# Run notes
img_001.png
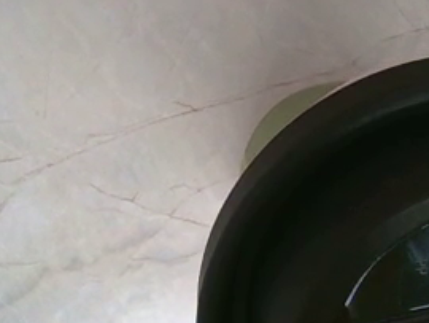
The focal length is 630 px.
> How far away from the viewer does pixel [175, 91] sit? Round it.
22cm
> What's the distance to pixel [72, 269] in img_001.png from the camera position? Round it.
23cm
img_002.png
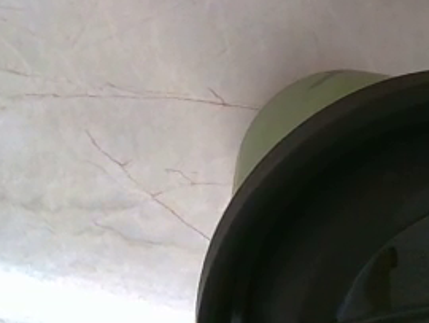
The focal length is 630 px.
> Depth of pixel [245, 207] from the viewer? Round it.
9cm
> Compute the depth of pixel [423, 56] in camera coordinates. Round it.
21cm
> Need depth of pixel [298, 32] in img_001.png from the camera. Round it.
22cm
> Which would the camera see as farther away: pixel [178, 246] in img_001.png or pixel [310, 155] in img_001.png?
pixel [178, 246] in img_001.png
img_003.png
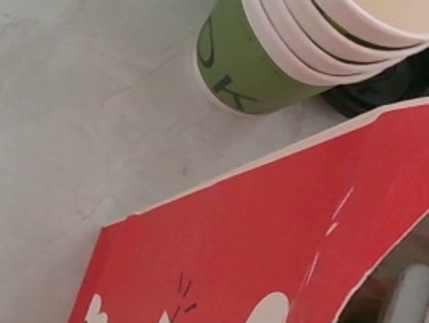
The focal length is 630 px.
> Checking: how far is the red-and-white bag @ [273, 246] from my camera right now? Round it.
12cm
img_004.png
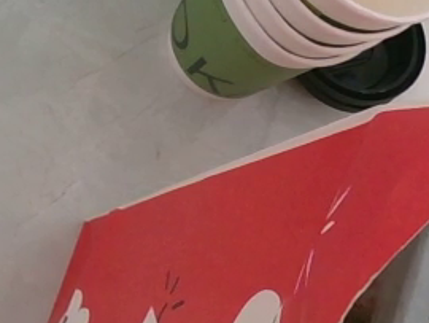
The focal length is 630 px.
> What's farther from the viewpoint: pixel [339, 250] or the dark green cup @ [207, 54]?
the dark green cup @ [207, 54]
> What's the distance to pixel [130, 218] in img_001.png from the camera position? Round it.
23cm
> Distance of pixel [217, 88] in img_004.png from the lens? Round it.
34cm
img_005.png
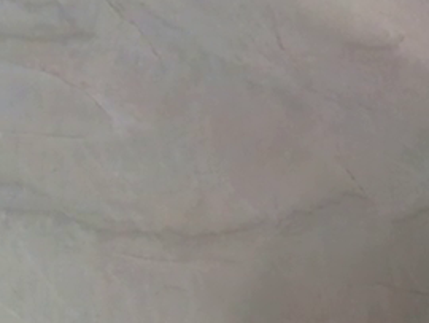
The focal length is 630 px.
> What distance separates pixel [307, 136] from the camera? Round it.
42cm
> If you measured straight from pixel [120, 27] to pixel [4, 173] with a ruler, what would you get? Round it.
12cm
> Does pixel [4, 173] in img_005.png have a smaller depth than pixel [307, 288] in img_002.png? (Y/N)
N
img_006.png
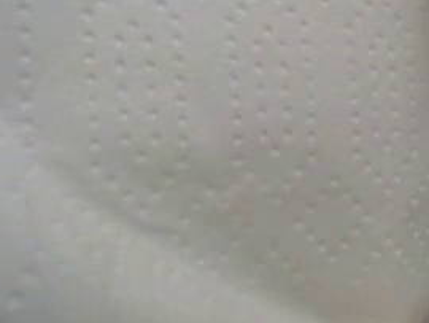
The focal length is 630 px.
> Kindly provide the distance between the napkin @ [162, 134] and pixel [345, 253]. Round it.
2cm
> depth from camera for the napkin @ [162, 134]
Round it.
5cm
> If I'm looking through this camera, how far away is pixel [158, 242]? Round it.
5cm
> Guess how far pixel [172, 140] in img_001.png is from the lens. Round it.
23cm
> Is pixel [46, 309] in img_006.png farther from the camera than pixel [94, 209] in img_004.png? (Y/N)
N
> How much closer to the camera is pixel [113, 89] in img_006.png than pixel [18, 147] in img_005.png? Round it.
30cm
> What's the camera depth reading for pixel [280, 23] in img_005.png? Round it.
45cm
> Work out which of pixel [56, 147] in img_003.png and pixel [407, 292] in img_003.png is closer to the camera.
pixel [407, 292] in img_003.png
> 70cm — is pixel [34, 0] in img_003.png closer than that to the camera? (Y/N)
Y
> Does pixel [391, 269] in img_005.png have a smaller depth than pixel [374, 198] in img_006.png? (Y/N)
N
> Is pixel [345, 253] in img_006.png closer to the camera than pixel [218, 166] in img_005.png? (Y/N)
Y
